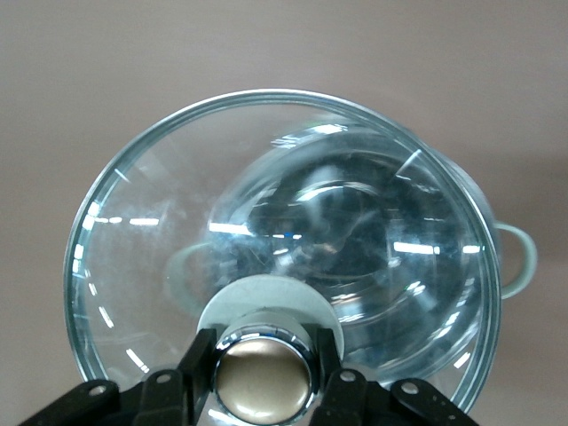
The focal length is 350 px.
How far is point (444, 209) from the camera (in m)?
0.185
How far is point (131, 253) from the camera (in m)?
0.196
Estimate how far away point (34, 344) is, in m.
0.482
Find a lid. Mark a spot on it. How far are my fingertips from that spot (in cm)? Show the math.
Where the fingertips would meet: pixel (265, 346), depth ≈ 16.4 cm
Lid: pixel (298, 185), depth ≈ 19.0 cm
Forward = object depth − fingertip depth = 19.0 − 16.4 = 2.6 cm
Right of the fingertips ≈ 1.7 cm
Down from the fingertips ≈ -7.9 cm
Straight-line distance = √(forward² + right² + down²) = √(2.6² + 1.7² + (-7.9)²) = 8.5 cm
